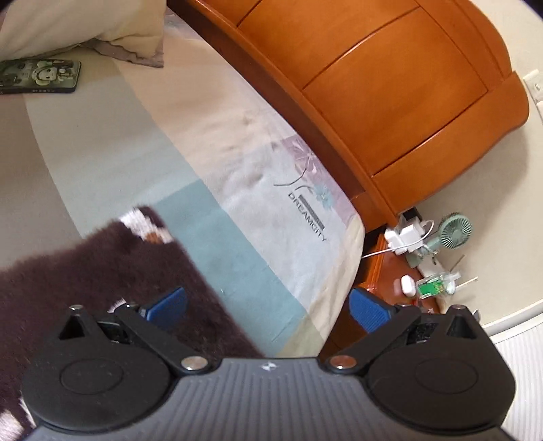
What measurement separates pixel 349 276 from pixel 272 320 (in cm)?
21.1

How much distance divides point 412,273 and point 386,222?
7.07 inches

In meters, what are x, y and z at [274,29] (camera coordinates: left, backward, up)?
(-0.004, -0.461, 0.460)

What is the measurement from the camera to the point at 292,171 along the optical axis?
456 mm

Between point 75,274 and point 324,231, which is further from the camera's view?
point 324,231

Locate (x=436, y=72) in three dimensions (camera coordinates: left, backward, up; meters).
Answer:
(-0.347, -0.373, 0.320)

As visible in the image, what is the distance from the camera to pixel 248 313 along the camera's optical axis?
0.28 metres

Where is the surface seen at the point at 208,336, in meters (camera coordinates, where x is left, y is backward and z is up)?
(0.046, -0.164, -0.080)

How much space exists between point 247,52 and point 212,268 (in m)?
0.51

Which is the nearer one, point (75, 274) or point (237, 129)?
point (75, 274)

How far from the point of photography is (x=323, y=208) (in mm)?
473

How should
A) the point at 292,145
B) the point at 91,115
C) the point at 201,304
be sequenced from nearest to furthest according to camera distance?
1. the point at 201,304
2. the point at 91,115
3. the point at 292,145

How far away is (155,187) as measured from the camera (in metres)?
0.27

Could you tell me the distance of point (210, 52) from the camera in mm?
489

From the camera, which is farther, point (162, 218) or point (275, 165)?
point (275, 165)

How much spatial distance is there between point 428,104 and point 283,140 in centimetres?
32.9

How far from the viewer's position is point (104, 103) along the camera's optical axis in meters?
0.26

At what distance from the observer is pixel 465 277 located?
70.4cm

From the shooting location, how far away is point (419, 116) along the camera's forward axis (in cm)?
43.1

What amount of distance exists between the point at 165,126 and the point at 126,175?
0.11m

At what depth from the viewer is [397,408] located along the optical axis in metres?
0.04

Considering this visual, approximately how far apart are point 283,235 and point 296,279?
66 millimetres

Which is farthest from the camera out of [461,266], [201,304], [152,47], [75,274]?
[461,266]
